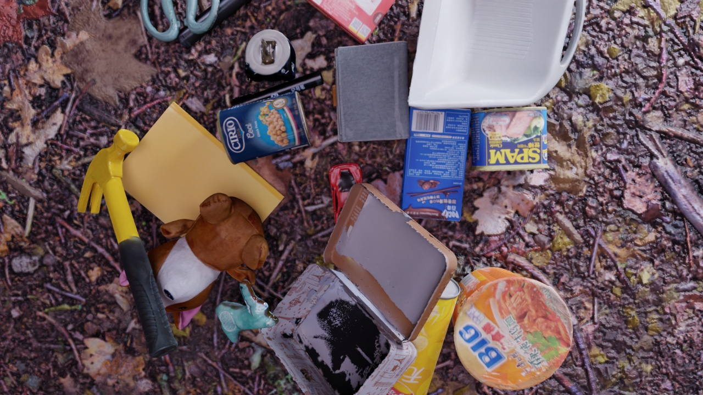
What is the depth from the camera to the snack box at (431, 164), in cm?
70.7
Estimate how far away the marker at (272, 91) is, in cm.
70.0
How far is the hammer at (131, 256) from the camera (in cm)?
64.0
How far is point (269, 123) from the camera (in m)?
0.641
